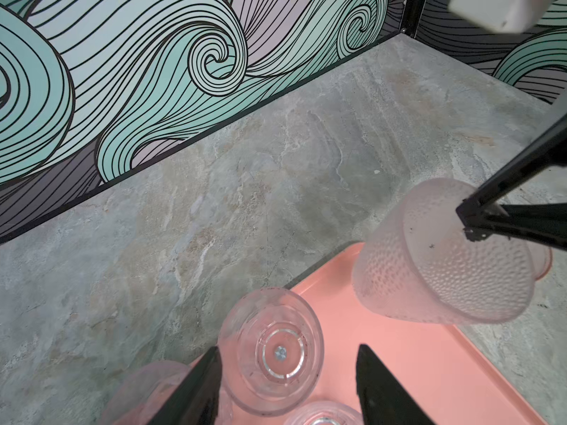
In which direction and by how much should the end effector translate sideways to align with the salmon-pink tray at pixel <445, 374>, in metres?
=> 0.157 m to the right
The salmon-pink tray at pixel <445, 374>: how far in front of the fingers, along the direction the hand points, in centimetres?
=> 8.4 cm
